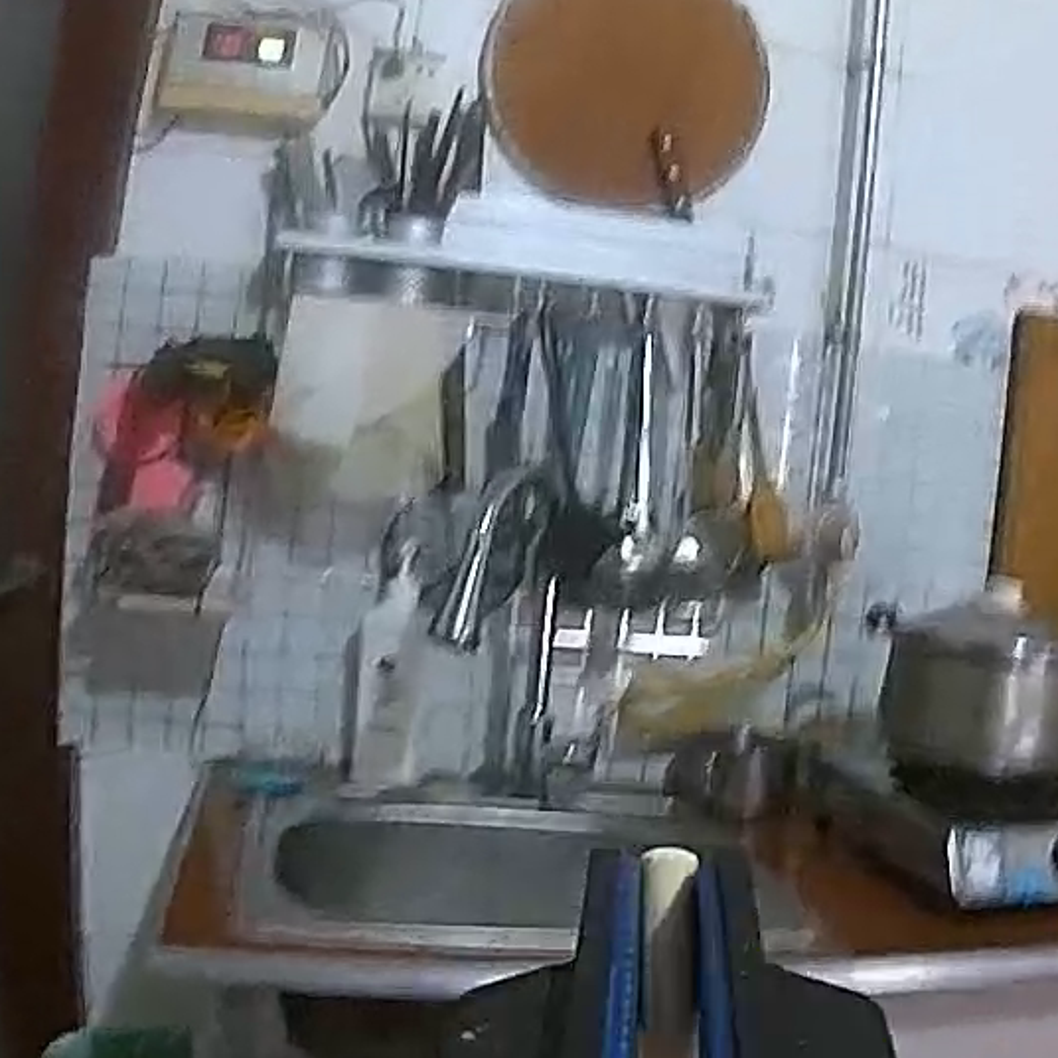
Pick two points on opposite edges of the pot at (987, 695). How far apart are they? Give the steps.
Actual span ~ 18.7 cm
Edges: (945, 772), (1026, 614)
Apparent span = sqrt((1026 - 945)**2 + (772 - 614)**2) = 178 px
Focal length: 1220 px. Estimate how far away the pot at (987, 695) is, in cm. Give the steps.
Distance from the camera = focal length * actual span / apparent span = 1220 * 18.7 / 178 = 128.2 cm
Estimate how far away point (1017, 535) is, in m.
1.65
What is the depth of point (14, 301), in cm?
130.0
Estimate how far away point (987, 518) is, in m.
1.66
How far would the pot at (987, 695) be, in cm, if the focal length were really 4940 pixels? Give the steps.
Distance from the camera = focal length * actual span / apparent span = 4940 * 18.7 / 178 = 519.0 cm
